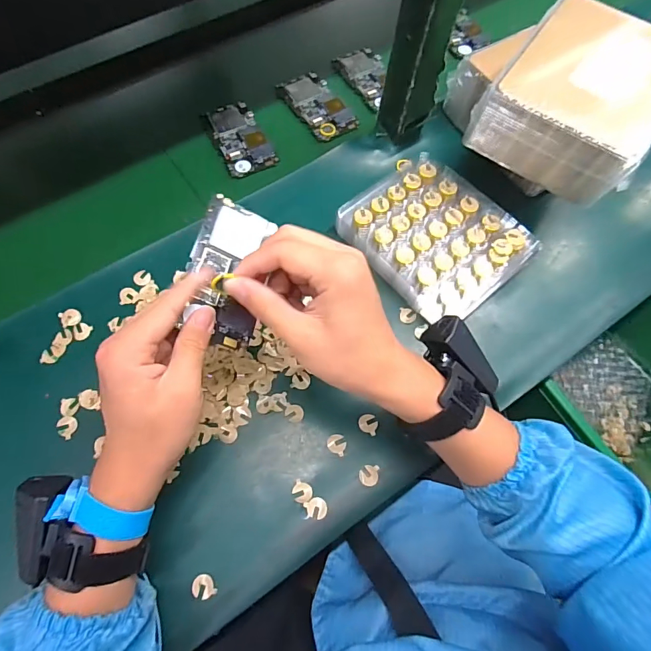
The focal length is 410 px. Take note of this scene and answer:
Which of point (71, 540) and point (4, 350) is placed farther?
point (4, 350)

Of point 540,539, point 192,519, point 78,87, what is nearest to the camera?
point 540,539

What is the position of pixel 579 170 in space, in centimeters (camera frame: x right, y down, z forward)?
(23.9, -14.7, 40.2)

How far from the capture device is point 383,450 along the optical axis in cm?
39.0

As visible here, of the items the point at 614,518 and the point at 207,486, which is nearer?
the point at 614,518

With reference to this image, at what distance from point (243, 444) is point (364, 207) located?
28.0cm

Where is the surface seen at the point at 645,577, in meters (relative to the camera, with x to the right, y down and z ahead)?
(0.199, 0.157, 0.269)

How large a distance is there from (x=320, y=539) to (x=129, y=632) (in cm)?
15.5

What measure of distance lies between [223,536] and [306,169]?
1.305ft

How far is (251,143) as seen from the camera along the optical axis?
0.532m

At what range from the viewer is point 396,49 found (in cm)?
43.8

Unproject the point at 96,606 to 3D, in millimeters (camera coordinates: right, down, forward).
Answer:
(-152, 186, 266)

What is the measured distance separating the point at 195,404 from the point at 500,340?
1.039 feet

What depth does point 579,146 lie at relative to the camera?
0.385 metres

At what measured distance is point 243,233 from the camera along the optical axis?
351mm

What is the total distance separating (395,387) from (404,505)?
29.8cm

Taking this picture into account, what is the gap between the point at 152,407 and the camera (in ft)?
0.860

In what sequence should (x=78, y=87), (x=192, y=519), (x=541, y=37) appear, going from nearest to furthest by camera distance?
(x=192, y=519) → (x=541, y=37) → (x=78, y=87)

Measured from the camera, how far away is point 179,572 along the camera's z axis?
0.341 meters

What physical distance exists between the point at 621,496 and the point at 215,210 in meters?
0.385

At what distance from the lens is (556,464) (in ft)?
0.962

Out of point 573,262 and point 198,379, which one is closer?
point 198,379

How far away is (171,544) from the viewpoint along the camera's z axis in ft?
1.140
